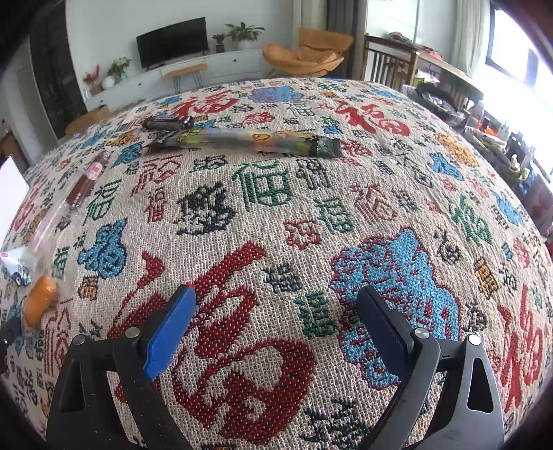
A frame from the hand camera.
### Estimate how far from the lens pixel column 293, row 284 is.
about 11.3 cm

### Estimate how far from the lens pixel column 160, row 356 is.
about 6.2 cm

### Estimate how far from the lens pixel column 296, row 328 is.
about 9.8 cm

### Estimate how far from the lens pixel column 391, row 127 is.
about 23.3 cm

### Estimate how far from the lens pixel column 260, row 113 is.
about 24.6 cm

### Estimate how far from the lens pixel column 390, row 333 is.
about 6.7 cm

